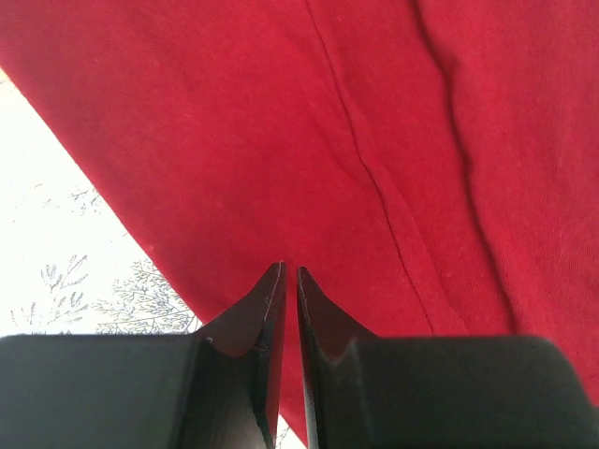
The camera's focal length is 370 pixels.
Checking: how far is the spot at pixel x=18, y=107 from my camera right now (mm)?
About 140 mm
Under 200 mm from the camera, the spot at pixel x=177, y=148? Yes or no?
Yes
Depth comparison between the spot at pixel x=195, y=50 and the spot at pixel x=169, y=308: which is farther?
The spot at pixel x=169, y=308
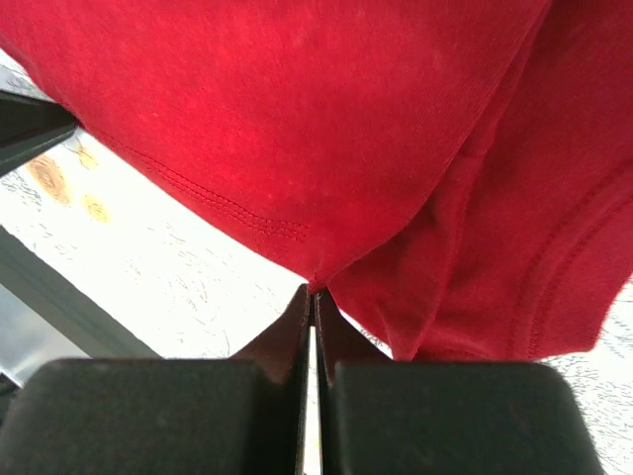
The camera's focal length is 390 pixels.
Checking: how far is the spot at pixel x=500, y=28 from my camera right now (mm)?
About 91 mm
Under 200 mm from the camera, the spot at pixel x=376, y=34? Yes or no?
Yes
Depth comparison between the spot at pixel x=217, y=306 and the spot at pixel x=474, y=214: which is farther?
The spot at pixel x=217, y=306
